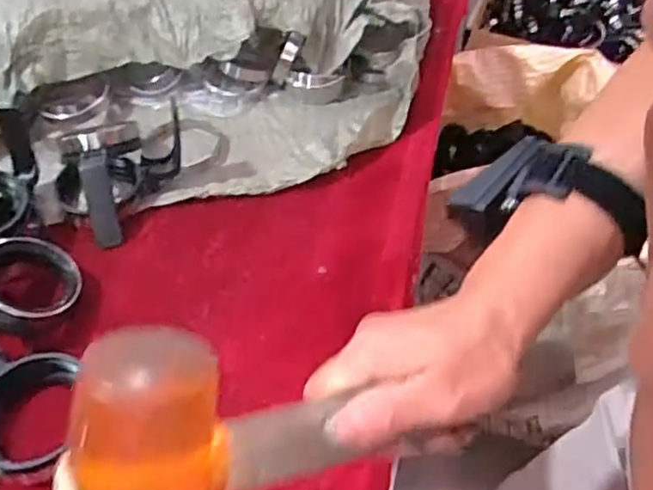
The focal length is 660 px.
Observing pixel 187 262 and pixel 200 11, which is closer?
pixel 187 262

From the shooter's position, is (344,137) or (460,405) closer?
(460,405)

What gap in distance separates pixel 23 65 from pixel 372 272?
1.313ft

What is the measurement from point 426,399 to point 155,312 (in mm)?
244

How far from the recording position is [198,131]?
0.605 m

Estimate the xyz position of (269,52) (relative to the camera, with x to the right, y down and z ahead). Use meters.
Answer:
(-0.057, -0.191, 0.629)

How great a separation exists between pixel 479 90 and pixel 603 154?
0.610 m

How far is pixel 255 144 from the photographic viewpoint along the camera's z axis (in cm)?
60.1

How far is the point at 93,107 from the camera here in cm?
62.9

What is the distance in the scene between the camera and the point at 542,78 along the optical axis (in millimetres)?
876

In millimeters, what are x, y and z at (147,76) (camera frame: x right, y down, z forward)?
(-184, -172, 642)

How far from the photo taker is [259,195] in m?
0.550

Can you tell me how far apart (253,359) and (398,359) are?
172mm

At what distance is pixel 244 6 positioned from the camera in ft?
2.087

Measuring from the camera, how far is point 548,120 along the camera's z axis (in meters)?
0.980

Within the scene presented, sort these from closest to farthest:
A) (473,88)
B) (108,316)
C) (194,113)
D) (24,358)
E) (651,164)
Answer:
1. (651,164)
2. (24,358)
3. (108,316)
4. (194,113)
5. (473,88)

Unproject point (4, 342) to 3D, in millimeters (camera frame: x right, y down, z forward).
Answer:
(-213, 63, 438)

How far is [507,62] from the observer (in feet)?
2.936

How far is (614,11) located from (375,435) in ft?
4.582

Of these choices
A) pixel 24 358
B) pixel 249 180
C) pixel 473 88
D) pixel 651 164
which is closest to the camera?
pixel 651 164

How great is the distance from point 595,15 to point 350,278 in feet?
3.991

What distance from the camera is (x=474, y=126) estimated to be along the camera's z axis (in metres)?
1.001

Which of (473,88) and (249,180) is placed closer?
(249,180)
